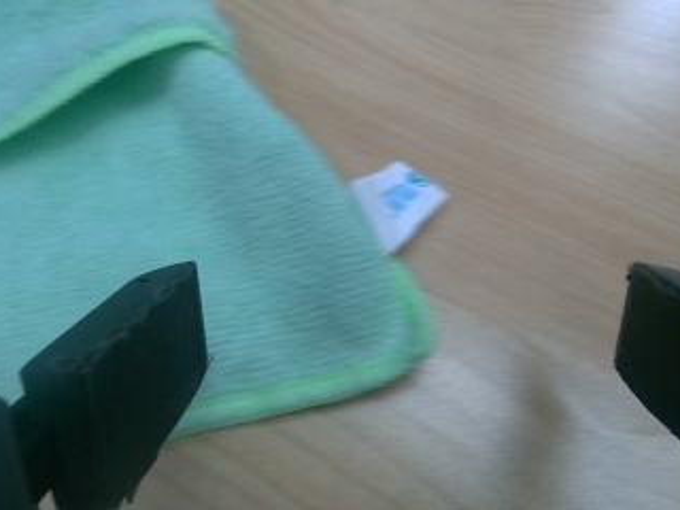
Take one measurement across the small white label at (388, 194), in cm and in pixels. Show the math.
Real size ≈ 2.3 cm
Edges: (370, 176), (420, 226)
Size in the image = √((420 − 370)² + (226 − 176)²) = 71 px
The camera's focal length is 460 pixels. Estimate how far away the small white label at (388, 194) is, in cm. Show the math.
Distance = focal length × real size ÷ size in the image = 460 × 2.3 ÷ 71 = 14.9 cm
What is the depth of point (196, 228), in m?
0.12
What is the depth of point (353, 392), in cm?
11.5
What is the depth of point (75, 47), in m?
0.16
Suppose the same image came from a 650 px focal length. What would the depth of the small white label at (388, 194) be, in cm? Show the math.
Distance = focal length × real size ÷ size in the image = 650 × 2.3 ÷ 71 = 21.1 cm
